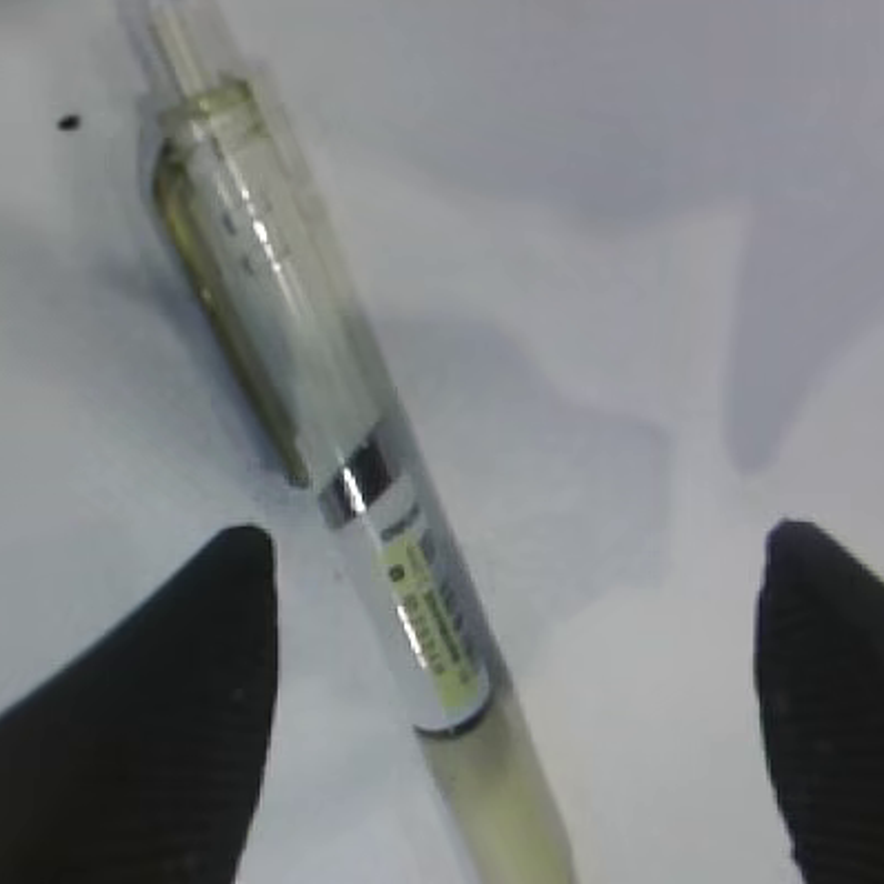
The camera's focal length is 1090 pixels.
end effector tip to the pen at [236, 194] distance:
54 mm
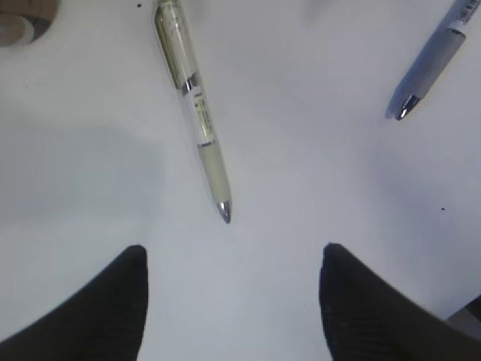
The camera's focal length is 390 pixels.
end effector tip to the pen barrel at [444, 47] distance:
184 mm
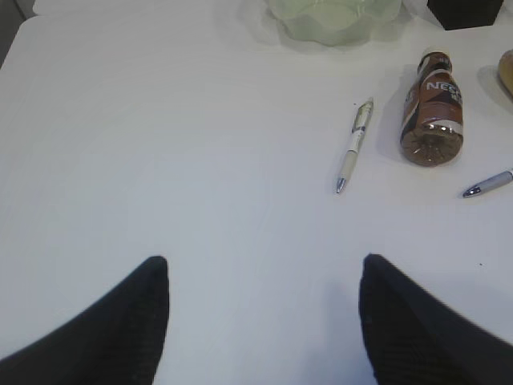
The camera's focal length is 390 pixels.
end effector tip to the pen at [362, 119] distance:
366 mm
